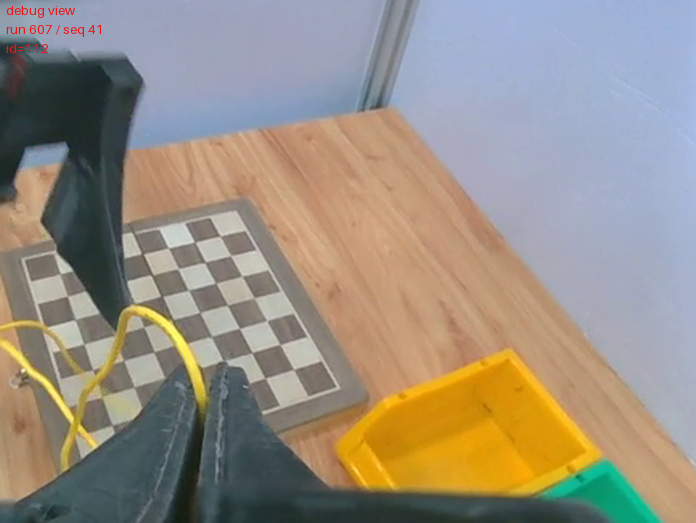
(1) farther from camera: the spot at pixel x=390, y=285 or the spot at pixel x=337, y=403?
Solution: The spot at pixel x=390, y=285.
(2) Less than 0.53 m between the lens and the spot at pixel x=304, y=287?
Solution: Nope.
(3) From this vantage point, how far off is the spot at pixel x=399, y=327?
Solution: 0.751 m.
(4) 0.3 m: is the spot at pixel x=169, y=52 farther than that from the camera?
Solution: Yep.
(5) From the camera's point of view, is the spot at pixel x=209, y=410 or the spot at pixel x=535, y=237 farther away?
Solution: The spot at pixel x=535, y=237.
